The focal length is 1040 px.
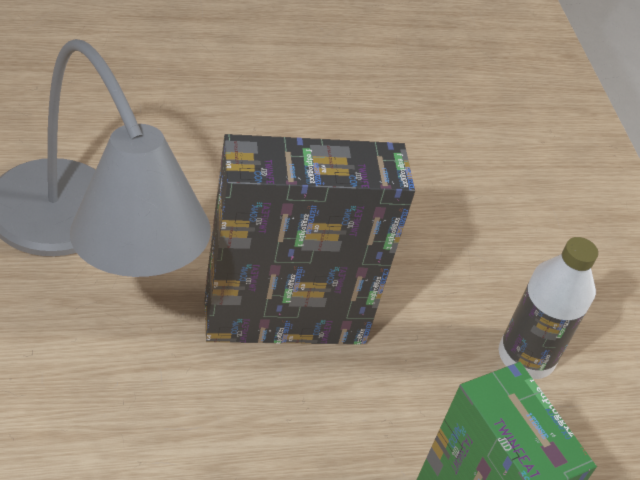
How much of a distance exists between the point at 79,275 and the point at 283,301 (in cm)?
21.6

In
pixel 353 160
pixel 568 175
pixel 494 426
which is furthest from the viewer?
pixel 568 175

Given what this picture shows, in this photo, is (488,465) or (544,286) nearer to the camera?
(488,465)

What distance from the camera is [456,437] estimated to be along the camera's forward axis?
2.705 ft

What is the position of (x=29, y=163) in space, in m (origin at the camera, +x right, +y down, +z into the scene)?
(-0.307, -0.081, 1.102)

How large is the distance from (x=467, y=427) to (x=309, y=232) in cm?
21.7

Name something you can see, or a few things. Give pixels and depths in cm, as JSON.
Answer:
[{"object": "box", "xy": [303, 238], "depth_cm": 90.6}]

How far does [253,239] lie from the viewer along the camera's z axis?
2.954ft

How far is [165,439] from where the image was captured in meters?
0.93

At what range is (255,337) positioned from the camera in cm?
100.8

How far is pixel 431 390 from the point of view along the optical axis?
1.01 meters

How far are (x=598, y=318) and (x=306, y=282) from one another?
34.9 cm

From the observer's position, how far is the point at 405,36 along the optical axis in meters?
1.39

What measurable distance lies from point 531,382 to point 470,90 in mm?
607

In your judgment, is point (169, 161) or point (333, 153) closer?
point (169, 161)

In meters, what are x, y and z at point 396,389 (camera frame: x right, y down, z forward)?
(0.074, 0.144, 1.005)

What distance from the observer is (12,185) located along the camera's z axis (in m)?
1.08

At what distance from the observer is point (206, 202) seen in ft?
3.71
